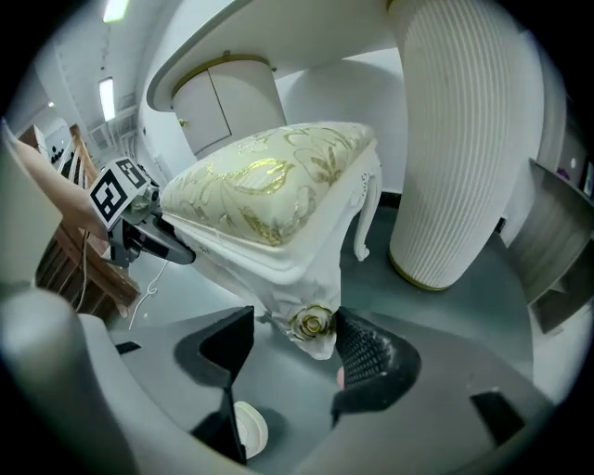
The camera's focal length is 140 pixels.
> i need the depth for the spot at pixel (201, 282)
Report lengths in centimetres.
54.7 centimetres
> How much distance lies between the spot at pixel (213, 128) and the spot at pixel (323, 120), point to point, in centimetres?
52.2 centimetres
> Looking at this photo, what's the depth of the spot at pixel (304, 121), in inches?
23.8 inches
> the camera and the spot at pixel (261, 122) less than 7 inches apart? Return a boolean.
false
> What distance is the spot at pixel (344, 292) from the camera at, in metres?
0.406 metres
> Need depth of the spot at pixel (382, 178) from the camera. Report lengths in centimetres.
61.0 centimetres
